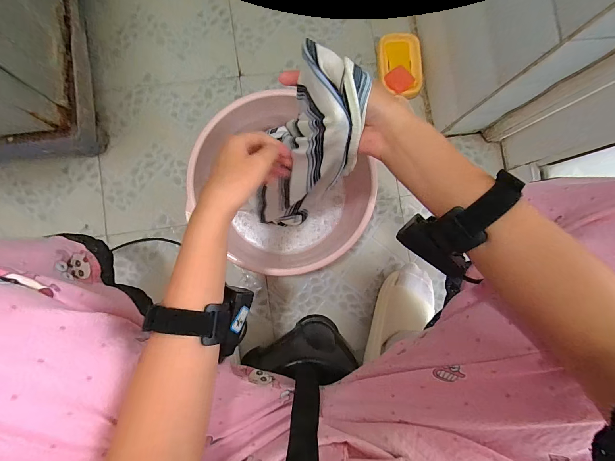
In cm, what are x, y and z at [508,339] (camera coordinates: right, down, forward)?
(18.5, 10.0, 26.6)

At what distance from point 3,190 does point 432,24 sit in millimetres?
908

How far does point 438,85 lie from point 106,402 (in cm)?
69.6

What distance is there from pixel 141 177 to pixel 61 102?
167mm

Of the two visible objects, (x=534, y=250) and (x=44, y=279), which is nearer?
(x=534, y=250)

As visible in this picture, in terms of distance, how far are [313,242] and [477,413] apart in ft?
1.250

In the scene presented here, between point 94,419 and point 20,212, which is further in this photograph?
point 20,212

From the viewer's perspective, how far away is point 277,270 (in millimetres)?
475

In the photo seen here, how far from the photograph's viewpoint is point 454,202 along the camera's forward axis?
0.248 m

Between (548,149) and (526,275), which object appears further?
(548,149)

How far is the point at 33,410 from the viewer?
19.8cm

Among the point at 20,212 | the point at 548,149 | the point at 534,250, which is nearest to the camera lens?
the point at 534,250

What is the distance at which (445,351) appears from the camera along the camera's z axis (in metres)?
0.308

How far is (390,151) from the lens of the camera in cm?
27.8

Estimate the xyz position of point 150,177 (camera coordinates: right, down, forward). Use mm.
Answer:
(-320, -107, 592)

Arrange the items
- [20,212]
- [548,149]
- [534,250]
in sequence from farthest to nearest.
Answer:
[20,212], [548,149], [534,250]

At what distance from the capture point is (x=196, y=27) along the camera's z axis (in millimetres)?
620

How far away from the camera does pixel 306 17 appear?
2.051ft

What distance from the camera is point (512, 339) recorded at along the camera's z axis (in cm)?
26.4

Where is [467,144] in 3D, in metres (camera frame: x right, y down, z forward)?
(0.346, -0.186, 0.628)

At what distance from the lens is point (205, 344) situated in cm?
25.2

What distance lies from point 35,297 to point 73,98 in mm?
449

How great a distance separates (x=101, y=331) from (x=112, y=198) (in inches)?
16.73
